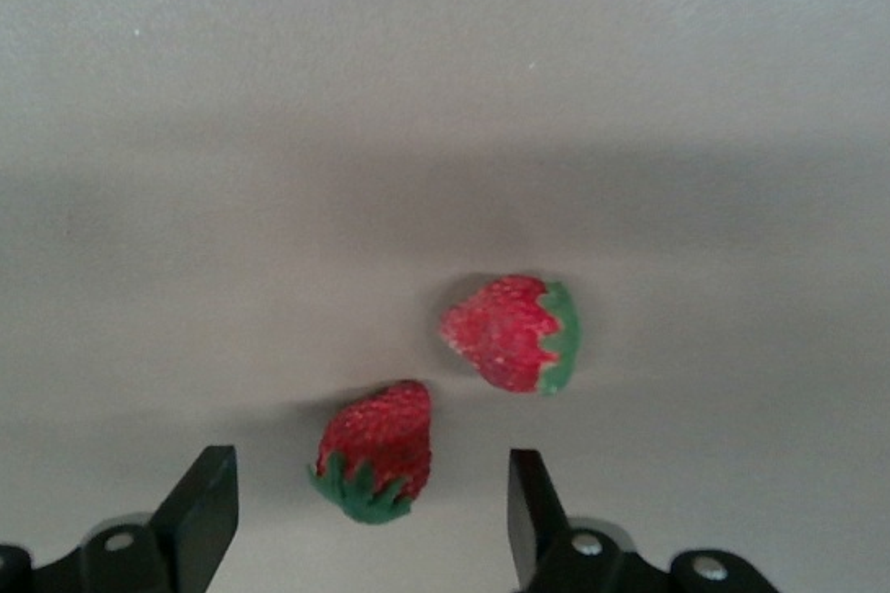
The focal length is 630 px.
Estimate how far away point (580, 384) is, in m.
0.18
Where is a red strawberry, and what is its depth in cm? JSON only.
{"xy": [373, 459], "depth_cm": 16.9}
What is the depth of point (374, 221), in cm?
16.9
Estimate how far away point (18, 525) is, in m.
0.19
